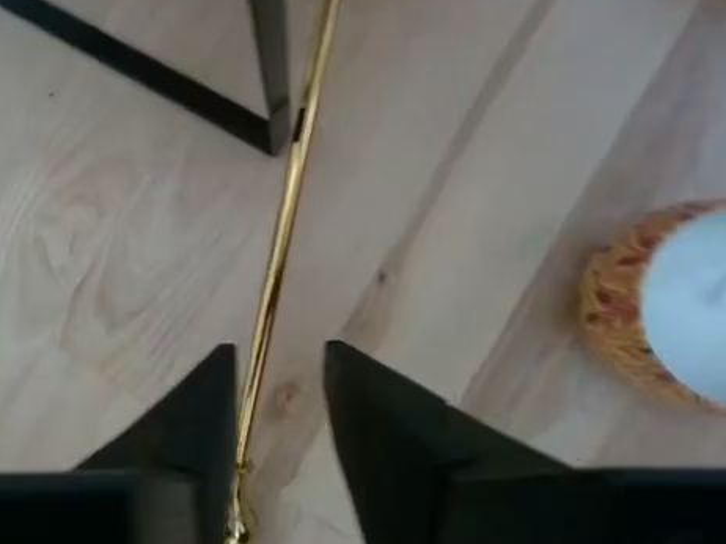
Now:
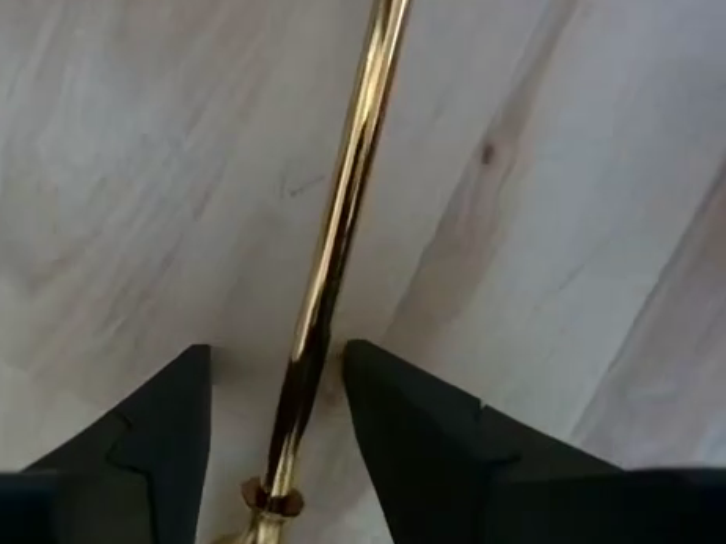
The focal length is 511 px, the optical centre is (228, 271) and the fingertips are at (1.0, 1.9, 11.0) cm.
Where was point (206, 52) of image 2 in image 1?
[224, 208]
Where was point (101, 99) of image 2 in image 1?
[164, 228]
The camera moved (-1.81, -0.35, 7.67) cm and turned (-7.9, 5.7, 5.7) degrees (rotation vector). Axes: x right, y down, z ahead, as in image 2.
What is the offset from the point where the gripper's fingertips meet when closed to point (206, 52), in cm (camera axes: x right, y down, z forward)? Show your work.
Same point in image 1: (224, 208)
Lens distortion: small
Corrected for the turn = (224, 208) rotated by (7.9, -5.7, -5.7) degrees = (162, 137)
Parallax in y = 137 − 52 = 85 px
Pixels from centre = 137 − 271 = -134 px
Depth = (focal length × move down − pixels from centre × move ahead) ÷ parallax = (511 × (-0.35) − (-134) × 7.67) ÷ 85 = (-178.85 − (-1027.78)) ÷ 85 = 848.93 ÷ 85 = 10.0 cm
Right of the camera = (x − centre x) × depth ÷ focal length = (206 − 228) × 10.0 ÷ 511 = -0.4 cm
Down from the camera = (y − centre y) × depth ÷ focal length = (52 − 271) × 10.0 ÷ 511 = -4.3 cm
From the fingertips = (right, down, depth) − fingertips = (-0.4, -4.3, 10.0) − (1.0, 1.9, 11.0) = (-1.4, -6.2, -1.0) cm
Between the fingers? no
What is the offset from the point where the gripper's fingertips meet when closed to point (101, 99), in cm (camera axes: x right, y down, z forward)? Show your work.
Same point in image 1: (164, 228)
Lens distortion: small
Corrected for the turn = (164, 228) rotated by (7.9, -5.7, -5.7) degrees = (102, 164)
Parallax in y = 164 − 99 = 65 px
Pixels from centre = 164 − 271 = -107 px
Depth = (focal length × move down − pixels from centre × move ahead) ÷ parallax = (511 × (-0.35) − (-107) × 7.67) ÷ 65 = (-178.85 − (-820.69)) ÷ 65 = 641.84 ÷ 65 = 9.9 cm
Right of the camera = (x − centre x) × depth ÷ focal length = (101 − 228) × 9.9 ÷ 511 = -2.5 cm
Down from the camera = (y − centre y) × depth ÷ focal length = (99 − 271) × 9.9 ÷ 511 = -3.3 cm
From the fingertips = (right, down, depth) − fingertips = (-2.5, -3.3, 9.9) − (1.0, 1.9, 11.0) = (-3.5, -5.2, -1.1) cm
Between the fingers? no
